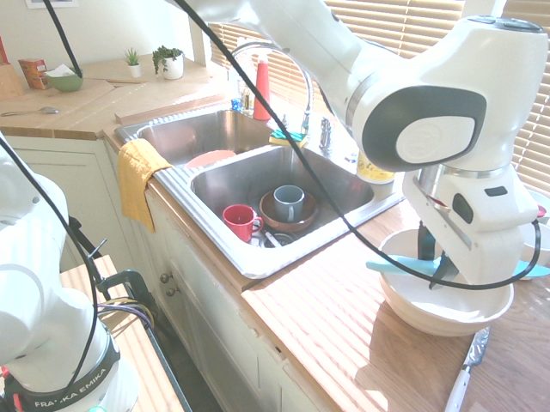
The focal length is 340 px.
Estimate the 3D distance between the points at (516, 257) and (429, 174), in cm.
11.9
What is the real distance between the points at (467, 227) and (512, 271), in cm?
6.5
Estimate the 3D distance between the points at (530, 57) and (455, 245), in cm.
20.6
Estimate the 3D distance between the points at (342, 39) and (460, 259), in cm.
28.1
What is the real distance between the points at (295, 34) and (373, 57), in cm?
8.4
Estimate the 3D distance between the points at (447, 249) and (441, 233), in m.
0.02
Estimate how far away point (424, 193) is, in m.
0.45
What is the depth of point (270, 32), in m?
0.33
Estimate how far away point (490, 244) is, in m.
0.33
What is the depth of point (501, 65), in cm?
28.0
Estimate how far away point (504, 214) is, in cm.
32.2
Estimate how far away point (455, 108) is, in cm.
27.8
